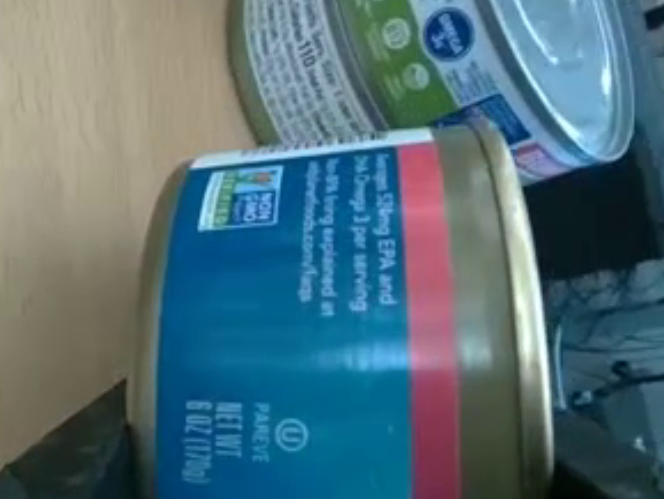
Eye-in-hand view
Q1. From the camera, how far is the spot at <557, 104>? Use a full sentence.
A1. The distance from the camera to the spot at <557, 104> comes out to 16.5 centimetres.

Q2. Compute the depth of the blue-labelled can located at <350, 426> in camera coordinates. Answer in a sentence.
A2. The blue-labelled can located at <350, 426> has a depth from the camera of 7.7 centimetres.

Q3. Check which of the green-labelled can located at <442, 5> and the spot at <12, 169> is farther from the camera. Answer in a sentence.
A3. Of the pair the green-labelled can located at <442, 5> and the spot at <12, 169>, the one farther out is the green-labelled can located at <442, 5>.

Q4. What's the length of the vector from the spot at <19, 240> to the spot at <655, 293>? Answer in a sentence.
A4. In the real scene, the spot at <19, 240> and the spot at <655, 293> are separated by 291.4 centimetres, point to point.

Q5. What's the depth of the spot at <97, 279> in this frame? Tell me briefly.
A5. The depth of the spot at <97, 279> is 13.9 centimetres.

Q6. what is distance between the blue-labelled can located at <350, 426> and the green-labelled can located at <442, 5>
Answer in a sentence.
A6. A string stretched from the blue-labelled can located at <350, 426> to the green-labelled can located at <442, 5> would measure 10.3 centimetres.

